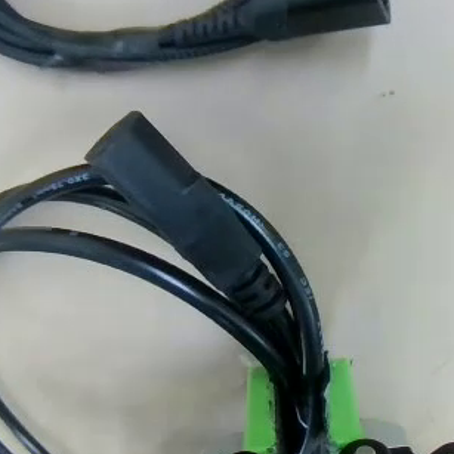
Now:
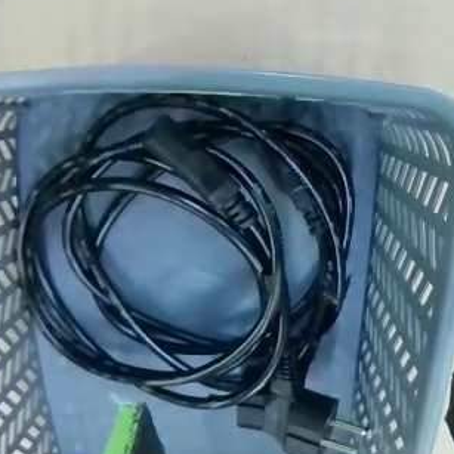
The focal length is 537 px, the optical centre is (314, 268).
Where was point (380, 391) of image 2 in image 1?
out of view
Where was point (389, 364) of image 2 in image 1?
out of view
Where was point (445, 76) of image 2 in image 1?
out of view
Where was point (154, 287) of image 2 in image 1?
out of view
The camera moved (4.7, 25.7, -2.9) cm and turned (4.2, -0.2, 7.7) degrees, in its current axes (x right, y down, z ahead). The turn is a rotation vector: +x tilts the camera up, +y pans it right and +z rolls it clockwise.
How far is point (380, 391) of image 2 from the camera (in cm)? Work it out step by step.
Match in image 1: out of view, so can't triangulate
Estimated depth: about 26.2 cm
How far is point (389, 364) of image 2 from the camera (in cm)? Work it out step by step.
Match in image 1: out of view, so can't triangulate
Estimated depth: about 24.6 cm
